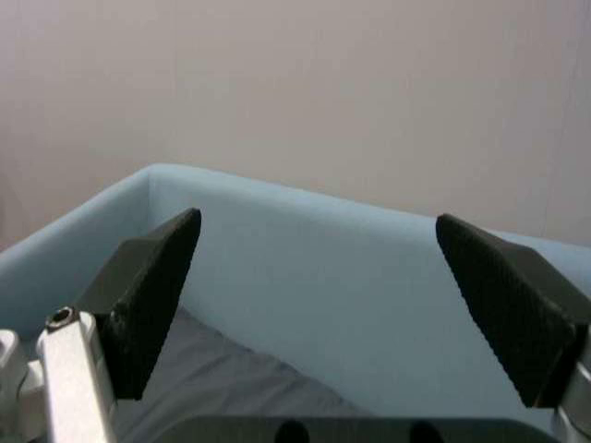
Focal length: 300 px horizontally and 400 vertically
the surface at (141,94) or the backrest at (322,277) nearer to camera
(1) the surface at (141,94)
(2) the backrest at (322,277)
2
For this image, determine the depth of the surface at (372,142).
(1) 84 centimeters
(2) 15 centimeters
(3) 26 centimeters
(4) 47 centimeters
1
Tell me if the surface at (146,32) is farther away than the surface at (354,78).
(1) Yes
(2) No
1
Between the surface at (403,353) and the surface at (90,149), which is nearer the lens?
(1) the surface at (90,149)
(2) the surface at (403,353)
2
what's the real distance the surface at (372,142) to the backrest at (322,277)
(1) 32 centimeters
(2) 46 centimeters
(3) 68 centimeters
1
